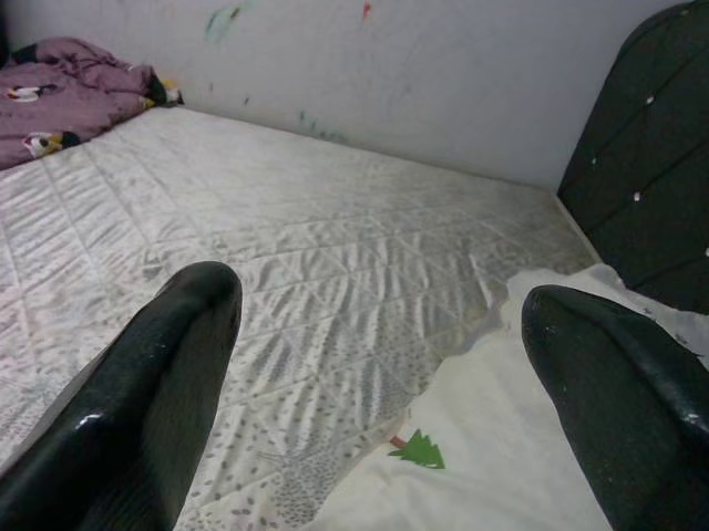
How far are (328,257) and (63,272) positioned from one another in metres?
0.43

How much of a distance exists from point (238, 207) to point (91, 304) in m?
0.39

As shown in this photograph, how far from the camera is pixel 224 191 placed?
1009 mm

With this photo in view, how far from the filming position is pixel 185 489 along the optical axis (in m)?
0.08

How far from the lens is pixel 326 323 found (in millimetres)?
691

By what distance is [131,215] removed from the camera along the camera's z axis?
0.85 metres

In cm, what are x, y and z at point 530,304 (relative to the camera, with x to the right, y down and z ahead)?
(4.1, 0.9, 10.4)

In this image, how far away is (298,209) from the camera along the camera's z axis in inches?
39.44

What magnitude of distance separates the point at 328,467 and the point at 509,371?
8.65 inches

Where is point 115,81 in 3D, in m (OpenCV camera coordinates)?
(-0.721, -0.552, 1.356)

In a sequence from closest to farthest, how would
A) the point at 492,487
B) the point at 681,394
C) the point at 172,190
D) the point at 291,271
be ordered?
the point at 681,394, the point at 492,487, the point at 291,271, the point at 172,190

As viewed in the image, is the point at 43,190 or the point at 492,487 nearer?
the point at 492,487

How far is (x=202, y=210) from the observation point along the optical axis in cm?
91.6

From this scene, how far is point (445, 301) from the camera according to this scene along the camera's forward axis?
80.5 centimetres

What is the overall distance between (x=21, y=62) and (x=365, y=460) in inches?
63.86

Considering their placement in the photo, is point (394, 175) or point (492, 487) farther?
point (394, 175)

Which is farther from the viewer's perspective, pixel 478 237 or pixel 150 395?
pixel 478 237

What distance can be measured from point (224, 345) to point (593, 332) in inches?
2.82

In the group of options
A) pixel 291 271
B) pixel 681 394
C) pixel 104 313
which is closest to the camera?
pixel 681 394

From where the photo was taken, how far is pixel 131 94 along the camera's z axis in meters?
1.34

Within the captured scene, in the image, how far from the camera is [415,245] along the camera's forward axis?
96.3 cm

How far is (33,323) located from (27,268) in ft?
0.45

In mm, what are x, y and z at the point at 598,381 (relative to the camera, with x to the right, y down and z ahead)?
(41, 20, 76)
